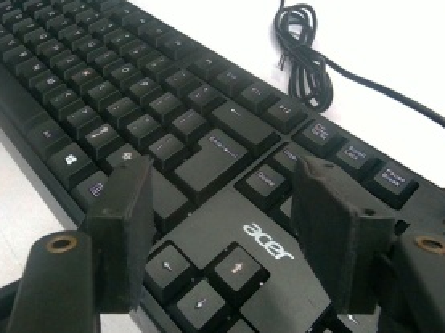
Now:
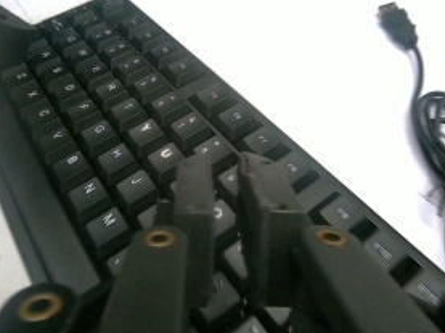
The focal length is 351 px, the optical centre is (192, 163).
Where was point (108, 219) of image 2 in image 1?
[49, 81]
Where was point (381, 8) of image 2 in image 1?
out of view
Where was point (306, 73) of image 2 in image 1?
[201, 6]
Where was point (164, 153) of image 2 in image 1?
[89, 44]
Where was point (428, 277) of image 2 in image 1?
[257, 85]
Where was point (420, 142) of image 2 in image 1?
[277, 37]
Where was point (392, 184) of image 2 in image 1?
[256, 61]
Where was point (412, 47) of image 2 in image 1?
out of view
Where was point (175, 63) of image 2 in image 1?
out of view
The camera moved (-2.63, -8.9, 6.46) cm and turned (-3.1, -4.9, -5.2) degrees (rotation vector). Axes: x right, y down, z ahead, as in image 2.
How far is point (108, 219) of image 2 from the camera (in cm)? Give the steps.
Match in image 1: (49, 81)
Lens distortion: small
Corrected for the turn = (49, 81) rotated by (3.1, 4.9, 5.2) degrees = (90, 52)
Shift in y = 52 − 219 = -167 px
Pixels from centre = 52 − 163 = -111 px
Depth = (focal length × move down − pixels from centre × move ahead) ÷ shift = (351 × (-8.9) − (-111) × 6.46) ÷ (-167) = (-3123.9 − (-717.06)) ÷ (-167) = -2406.84 ÷ (-167) = 14.4 cm
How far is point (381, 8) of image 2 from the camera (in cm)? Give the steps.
Match in image 1: out of view, so can't triangulate
Estimated depth ≈ 24.9 cm
